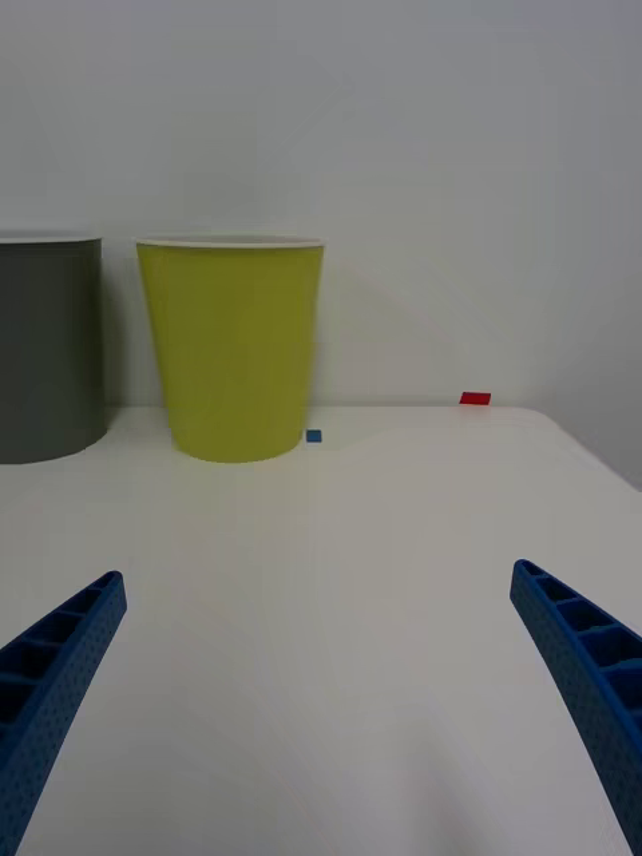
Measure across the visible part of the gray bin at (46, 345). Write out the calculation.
True size ≈ 23.2 cm
Opposite edges: (54, 237), (54, 458)
Size in the image = 458 - 237 = 221 px
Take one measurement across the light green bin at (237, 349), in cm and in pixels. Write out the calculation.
True size ≈ 17.5 cm
Opposite edges: (154, 349), (314, 349)
Size in the image = 314 - 154 = 160 px
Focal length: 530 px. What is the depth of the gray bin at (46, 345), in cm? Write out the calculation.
Depth = focal length · true size / size in the image = 530 · 23.2 / 221 = 55.6 cm
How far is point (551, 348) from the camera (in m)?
0.744
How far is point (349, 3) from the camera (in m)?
0.556
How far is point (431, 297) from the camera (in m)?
0.702
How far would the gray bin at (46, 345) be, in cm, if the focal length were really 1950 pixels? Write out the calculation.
Depth = focal length · true size / size in the image = 1950 · 23.2 / 221 = 204.7 cm
